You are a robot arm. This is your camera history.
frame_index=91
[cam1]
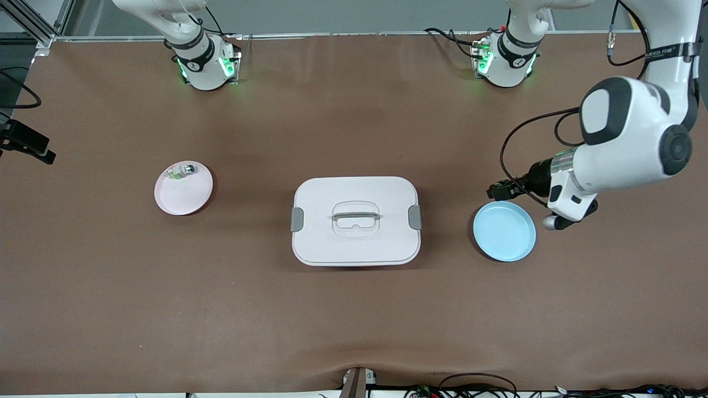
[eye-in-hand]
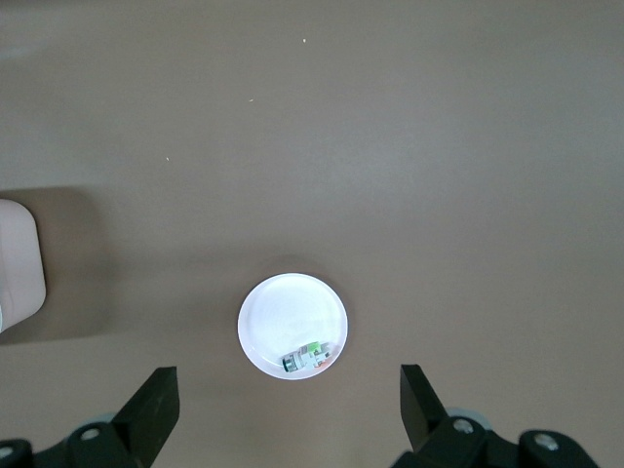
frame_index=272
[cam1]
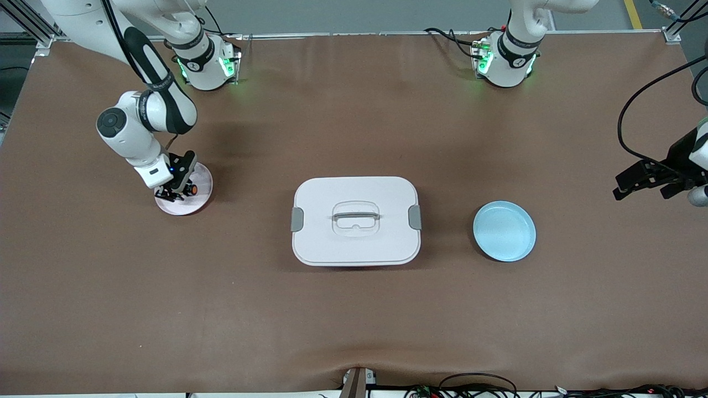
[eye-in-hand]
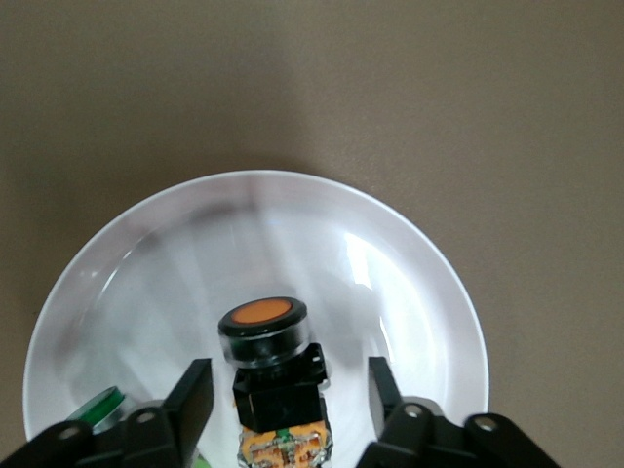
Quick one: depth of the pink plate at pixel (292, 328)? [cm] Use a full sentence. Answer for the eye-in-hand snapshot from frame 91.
From the lens, the pink plate at pixel (292, 328) is about 64.6 centimetres away.

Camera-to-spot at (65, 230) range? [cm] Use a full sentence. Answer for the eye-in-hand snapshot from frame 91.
The depth at the spot at (65, 230) is 62.6 centimetres.

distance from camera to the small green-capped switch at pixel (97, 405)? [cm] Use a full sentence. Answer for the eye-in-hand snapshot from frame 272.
Measured from the camera, the small green-capped switch at pixel (97, 405) is 14.0 centimetres away.

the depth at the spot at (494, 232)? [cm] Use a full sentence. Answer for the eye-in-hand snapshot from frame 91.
The distance between the lens and the spot at (494, 232) is 64.1 centimetres.

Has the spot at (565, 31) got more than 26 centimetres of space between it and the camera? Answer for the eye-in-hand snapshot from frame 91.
yes

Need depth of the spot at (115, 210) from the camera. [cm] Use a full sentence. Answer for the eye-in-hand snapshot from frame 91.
The spot at (115, 210) has a depth from the camera of 62.5 centimetres.

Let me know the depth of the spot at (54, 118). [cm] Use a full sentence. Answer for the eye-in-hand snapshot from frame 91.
The range from the camera to the spot at (54, 118) is 60.9 centimetres.

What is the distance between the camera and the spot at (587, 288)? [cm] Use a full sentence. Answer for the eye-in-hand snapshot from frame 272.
Seen from the camera, the spot at (587, 288) lies at a depth of 17.6 centimetres.

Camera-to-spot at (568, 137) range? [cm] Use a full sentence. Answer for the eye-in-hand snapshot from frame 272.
The depth at the spot at (568, 137) is 16.9 centimetres.

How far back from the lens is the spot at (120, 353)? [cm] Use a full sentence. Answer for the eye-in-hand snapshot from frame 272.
From where the picture was taken, the spot at (120, 353) is about 15.9 centimetres away.

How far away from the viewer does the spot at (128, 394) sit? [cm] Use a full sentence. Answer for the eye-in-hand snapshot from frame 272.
The camera's distance to the spot at (128, 394) comes out to 15.5 centimetres.

